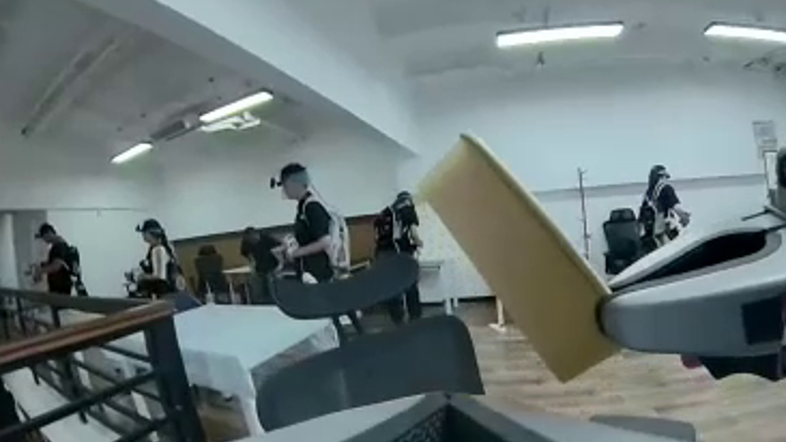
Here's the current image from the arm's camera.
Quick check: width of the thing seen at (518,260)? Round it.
2 inches.
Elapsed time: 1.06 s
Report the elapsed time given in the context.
1.06 s
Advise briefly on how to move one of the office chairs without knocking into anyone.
Roll it slowly, checking for people
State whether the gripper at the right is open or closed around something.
Closed on a yellowish block
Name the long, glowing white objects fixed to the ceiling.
Fluorescent lights
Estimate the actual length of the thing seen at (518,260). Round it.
5 inches.
